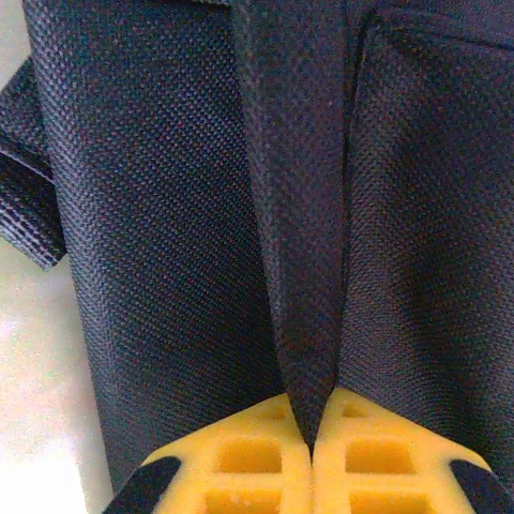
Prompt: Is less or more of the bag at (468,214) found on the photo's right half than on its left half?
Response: more

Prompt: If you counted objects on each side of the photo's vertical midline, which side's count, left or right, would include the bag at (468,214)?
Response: right

